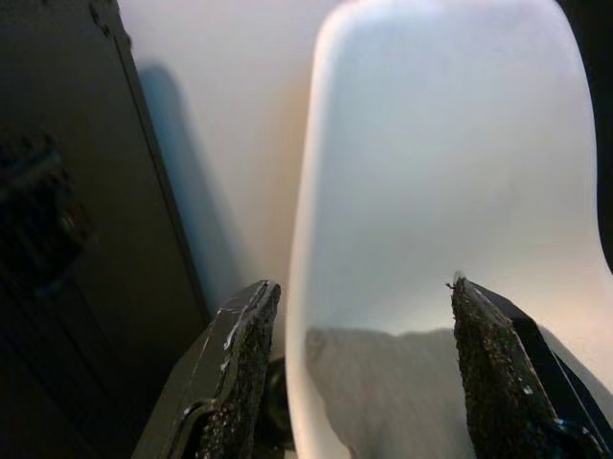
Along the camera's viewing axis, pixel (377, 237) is 37.7 centimeters out.
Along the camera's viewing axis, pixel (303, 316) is 35.6 centimeters out.
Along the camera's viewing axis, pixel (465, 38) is 34.7 centimeters out.
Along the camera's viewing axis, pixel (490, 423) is 8.3 centimeters out.
